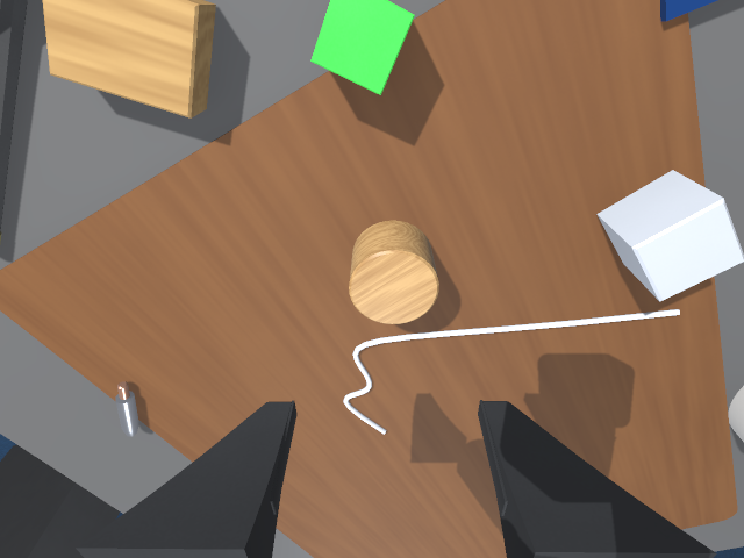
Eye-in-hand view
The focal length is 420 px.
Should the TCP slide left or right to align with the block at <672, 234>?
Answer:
I'm going with right.
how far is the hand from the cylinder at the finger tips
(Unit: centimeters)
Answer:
Something like 6.4 centimeters.
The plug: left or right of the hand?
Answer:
For the plug, it's left.
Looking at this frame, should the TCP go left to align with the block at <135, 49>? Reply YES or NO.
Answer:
YES
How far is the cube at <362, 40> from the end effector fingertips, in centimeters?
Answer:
Estimated at 11.0 centimeters.
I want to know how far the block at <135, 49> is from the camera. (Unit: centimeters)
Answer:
The depth is 13.8 centimeters.
